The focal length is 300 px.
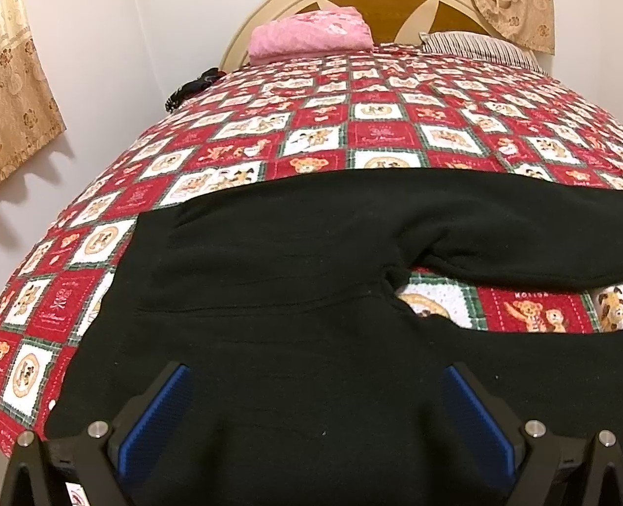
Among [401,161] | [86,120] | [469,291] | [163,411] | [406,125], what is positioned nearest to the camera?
[163,411]

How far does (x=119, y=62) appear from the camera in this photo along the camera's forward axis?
125.2 centimetres

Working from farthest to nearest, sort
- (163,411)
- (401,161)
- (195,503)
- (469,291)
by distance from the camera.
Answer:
(401,161)
(469,291)
(195,503)
(163,411)

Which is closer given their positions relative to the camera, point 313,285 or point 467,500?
point 467,500

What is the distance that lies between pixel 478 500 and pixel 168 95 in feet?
7.484

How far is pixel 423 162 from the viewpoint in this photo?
12.50 inches

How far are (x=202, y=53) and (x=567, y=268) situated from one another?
2048 mm

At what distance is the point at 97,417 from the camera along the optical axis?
0.140 m

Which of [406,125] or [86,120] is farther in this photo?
[86,120]

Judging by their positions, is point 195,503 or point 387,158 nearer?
point 195,503

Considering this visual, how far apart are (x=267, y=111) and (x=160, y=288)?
1.467 ft

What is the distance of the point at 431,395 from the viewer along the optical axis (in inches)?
5.04

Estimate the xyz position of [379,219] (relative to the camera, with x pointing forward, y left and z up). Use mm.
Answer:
(208, -48, 24)

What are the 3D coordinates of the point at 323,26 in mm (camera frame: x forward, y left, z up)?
(1085, -49, 1036)

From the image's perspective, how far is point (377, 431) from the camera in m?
0.122

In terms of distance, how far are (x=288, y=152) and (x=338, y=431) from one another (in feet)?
1.108

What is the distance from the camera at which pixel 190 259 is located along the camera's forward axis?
23.9 cm

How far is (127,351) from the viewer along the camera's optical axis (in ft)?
0.591

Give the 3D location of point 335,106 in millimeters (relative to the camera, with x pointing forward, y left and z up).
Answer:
(485, -40, 258)

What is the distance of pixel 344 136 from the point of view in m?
0.383

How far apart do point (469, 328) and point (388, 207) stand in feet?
0.359

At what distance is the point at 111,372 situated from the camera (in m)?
0.166

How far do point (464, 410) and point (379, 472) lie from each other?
56mm
